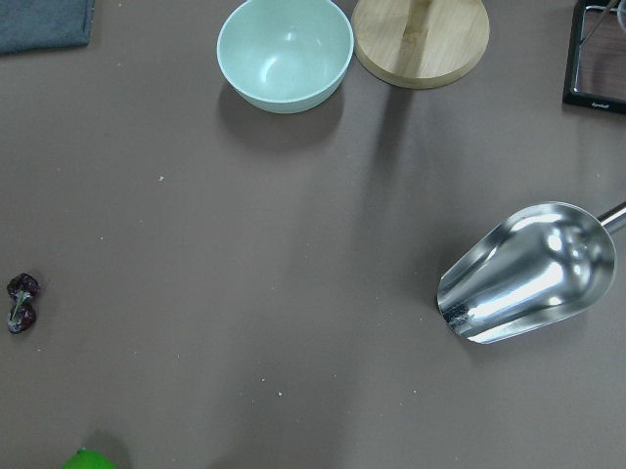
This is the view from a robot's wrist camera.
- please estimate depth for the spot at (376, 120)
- 477 millimeters.
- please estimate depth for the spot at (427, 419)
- 388 millimeters.
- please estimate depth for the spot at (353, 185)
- 456 millimeters.
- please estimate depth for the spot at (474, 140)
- 462 millimeters.
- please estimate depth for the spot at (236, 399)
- 403 millimeters.
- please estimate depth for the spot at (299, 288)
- 429 millimeters.
